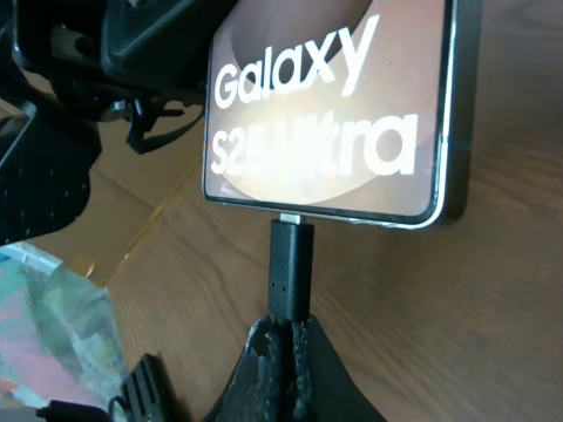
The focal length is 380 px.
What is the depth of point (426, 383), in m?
0.291
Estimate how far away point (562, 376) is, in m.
0.240
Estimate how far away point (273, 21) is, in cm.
9.2
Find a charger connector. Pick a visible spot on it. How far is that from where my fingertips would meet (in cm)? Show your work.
Where the fingertips would meet: pixel (274, 348), depth ≈ 9.5 cm
Charger connector: pixel (289, 264), depth ≈ 8.7 cm
Ahead = object depth - fingertip depth = 8.7 - 9.5 = -0.8 cm
Right of the fingertips ≈ 0.3 cm
Down from the fingertips ≈ -2.2 cm
Total distance = sqrt(ahead^2 + right^2 + down^2) = sqrt((-0.8)^2 + 0.3^2 + (-2.2)^2) = 2.4 cm
